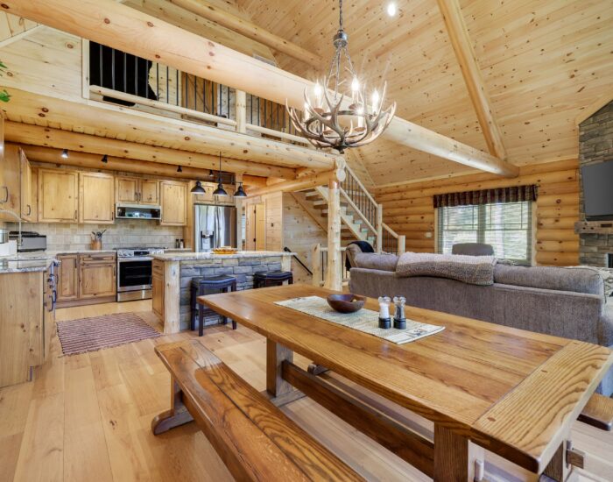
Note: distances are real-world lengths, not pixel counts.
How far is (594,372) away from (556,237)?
6328 millimetres

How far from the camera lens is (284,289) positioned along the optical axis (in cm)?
266

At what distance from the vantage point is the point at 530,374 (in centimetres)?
107

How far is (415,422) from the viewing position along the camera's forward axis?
6.69 ft

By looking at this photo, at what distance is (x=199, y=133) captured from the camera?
14.2 feet

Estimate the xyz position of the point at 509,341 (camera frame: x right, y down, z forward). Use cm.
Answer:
(90, 44, 142)

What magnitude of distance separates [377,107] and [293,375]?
6.77ft

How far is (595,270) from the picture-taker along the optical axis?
2352 millimetres

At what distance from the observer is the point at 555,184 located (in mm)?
6098

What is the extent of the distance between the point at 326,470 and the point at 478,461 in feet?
2.09

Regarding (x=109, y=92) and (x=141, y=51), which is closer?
(x=141, y=51)

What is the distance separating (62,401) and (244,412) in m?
1.87

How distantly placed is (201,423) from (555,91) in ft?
22.0

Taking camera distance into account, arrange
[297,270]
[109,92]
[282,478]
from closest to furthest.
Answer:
1. [282,478]
2. [109,92]
3. [297,270]

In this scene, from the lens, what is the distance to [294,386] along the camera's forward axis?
220 cm

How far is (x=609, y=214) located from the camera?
16.4ft

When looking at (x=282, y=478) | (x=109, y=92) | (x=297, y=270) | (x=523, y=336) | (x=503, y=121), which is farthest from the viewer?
(x=297, y=270)

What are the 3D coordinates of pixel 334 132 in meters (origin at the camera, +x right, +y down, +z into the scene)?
(0.23, -0.91, 2.68)

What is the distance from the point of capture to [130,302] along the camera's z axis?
5.58 m

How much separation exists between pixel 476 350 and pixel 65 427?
2467mm

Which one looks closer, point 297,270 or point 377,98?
point 377,98

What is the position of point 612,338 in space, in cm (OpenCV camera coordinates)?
(207, 66, 216)

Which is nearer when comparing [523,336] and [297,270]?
[523,336]
